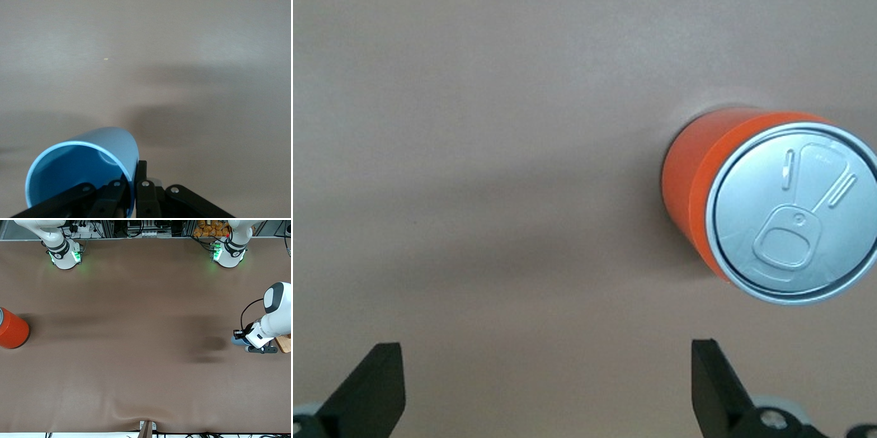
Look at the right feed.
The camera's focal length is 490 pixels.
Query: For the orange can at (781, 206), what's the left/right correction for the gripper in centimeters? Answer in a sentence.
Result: I'd say 19.0 cm right.
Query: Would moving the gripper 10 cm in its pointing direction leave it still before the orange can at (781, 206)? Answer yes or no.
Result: yes
